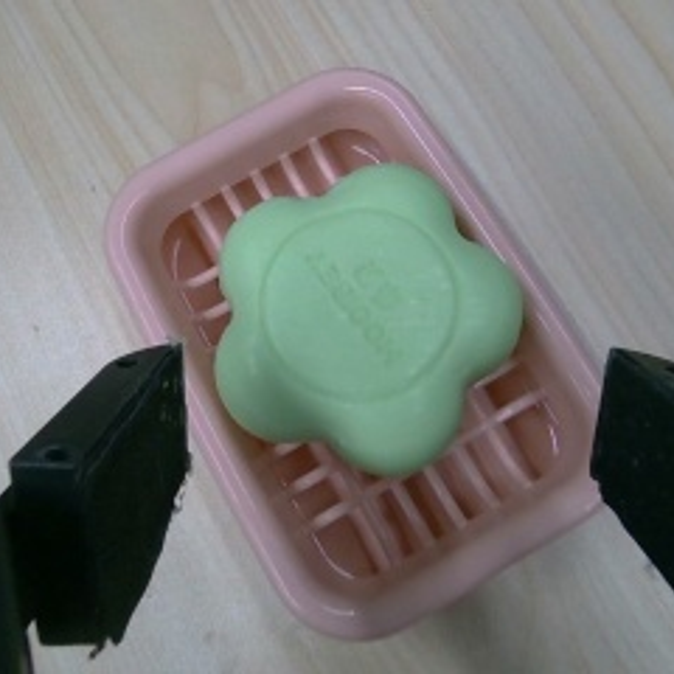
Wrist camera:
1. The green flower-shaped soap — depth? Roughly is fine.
Estimated at 12 centimeters.
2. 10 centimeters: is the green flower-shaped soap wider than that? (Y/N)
N
